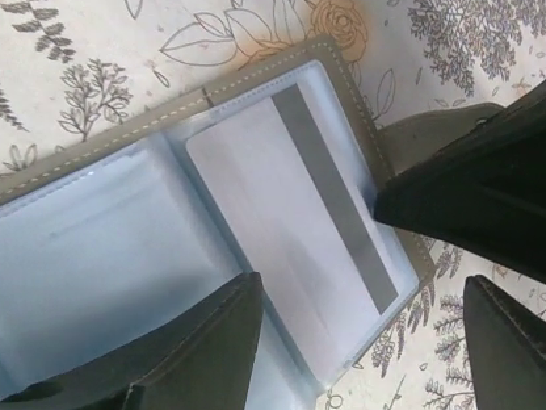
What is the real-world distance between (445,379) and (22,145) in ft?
0.568

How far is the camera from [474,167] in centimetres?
17.5

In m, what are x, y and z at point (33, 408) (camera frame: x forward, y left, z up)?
(0.069, 0.027, -0.023)

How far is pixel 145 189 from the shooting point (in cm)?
16.2

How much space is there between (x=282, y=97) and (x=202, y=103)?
26 millimetres

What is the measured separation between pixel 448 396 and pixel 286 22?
6.27 inches

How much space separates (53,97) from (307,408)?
0.118 m

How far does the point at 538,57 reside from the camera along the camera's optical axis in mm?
290

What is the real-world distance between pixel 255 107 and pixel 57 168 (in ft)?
0.198

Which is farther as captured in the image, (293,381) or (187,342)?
(293,381)

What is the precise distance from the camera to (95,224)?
0.155 m

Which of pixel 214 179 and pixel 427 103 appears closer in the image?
pixel 214 179

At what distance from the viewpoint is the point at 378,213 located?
0.657 feet

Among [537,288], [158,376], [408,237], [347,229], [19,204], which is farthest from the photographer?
[537,288]

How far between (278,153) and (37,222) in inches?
2.83

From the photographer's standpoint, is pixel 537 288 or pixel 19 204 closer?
pixel 19 204

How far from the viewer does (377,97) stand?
0.725ft

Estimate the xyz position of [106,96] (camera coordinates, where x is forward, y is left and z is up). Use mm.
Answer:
(166, 45, 30)

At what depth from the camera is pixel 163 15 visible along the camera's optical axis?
0.584 feet

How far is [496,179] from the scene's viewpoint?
0.172 meters

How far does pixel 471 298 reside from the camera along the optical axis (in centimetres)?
13.6

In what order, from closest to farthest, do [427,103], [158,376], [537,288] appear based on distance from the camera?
[158,376], [427,103], [537,288]

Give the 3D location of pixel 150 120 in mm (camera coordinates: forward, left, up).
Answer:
(172, 34, 24)
